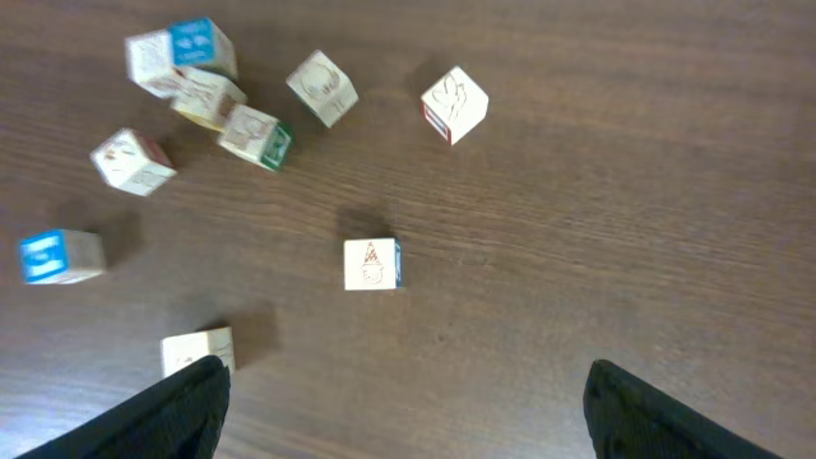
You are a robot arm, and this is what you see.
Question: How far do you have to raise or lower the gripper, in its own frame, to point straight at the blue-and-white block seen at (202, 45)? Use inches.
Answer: up: 2.7 inches

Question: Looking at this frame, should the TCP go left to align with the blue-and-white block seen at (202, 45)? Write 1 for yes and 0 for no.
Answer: 1

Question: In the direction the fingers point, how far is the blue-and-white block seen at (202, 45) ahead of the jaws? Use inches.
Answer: about 9.0 inches

